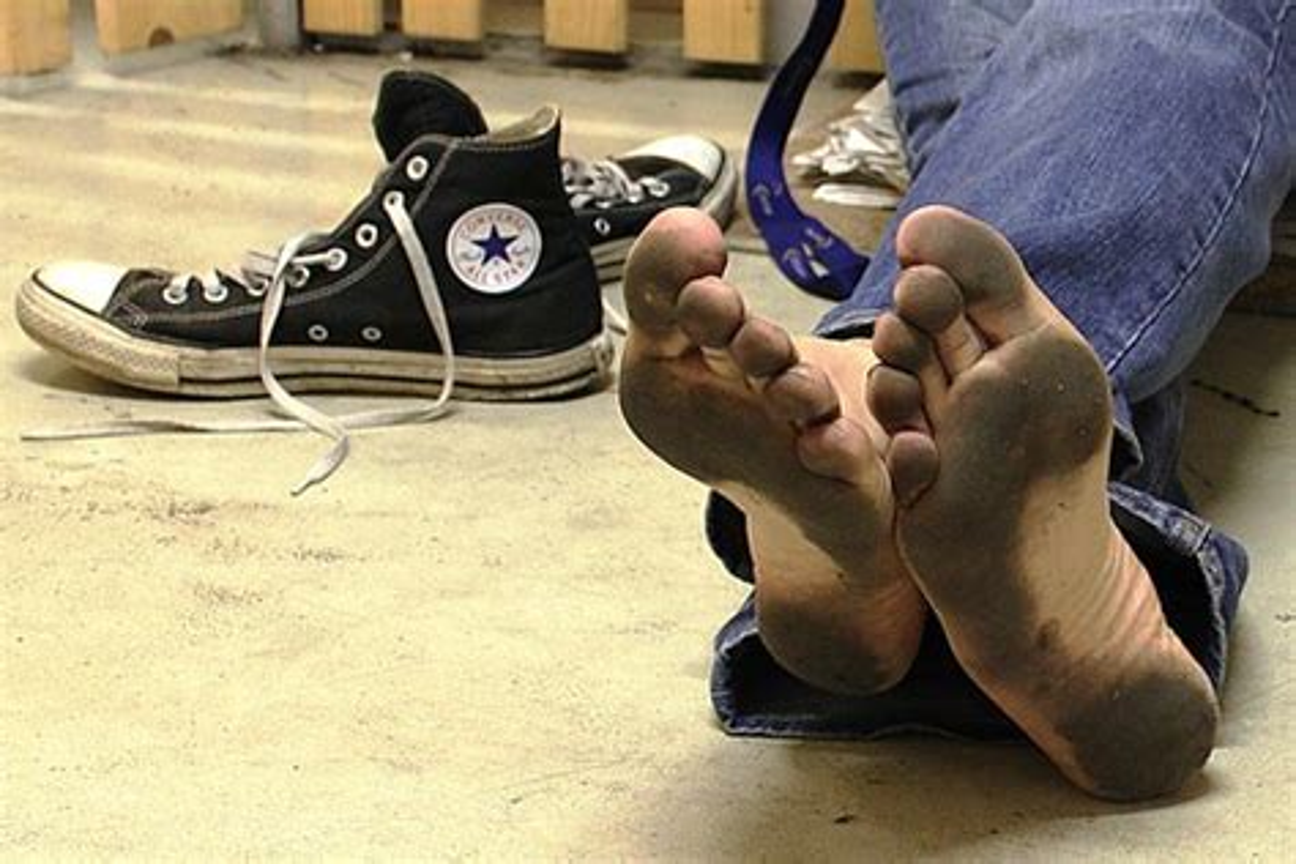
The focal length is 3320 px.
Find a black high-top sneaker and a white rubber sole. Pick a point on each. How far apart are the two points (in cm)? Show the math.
Black high-top sneaker: at (367, 280), depth ≈ 162.4 cm
White rubber sole: at (296, 362), depth ≈ 163.8 cm
Difference in the image plane ≈ 5.4 cm
Depth difference = 163.8 - 162.4 = 1.4 cm
Total distance = √(difference in the image plane² + depth difference²) = √(5.4² + 1.4²) = 5.6 cm
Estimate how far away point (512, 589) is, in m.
1.423
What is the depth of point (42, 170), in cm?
207.9
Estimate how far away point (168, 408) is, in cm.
163.0
